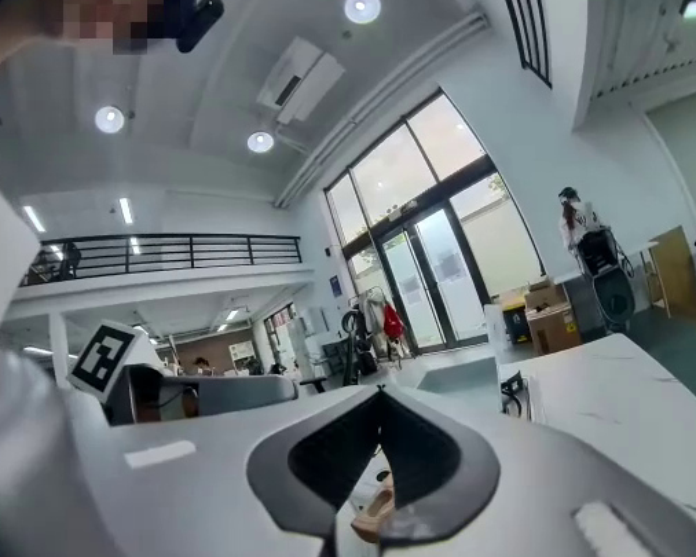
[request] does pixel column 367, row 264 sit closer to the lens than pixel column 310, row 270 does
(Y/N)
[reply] Y.
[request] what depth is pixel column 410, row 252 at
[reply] Approximately 3.48 meters.
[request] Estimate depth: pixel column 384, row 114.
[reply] 3.24 meters.
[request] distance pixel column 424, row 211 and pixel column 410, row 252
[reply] Just about 0.74 meters.
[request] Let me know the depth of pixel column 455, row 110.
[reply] Roughly 2.57 meters.
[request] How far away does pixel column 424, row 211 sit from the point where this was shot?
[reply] Roughly 3.20 meters from the viewpoint.
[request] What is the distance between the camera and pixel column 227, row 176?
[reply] It's roughly 4.20 meters from the lens.
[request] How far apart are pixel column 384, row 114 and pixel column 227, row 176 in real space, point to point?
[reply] Straight line: 3.55 meters.
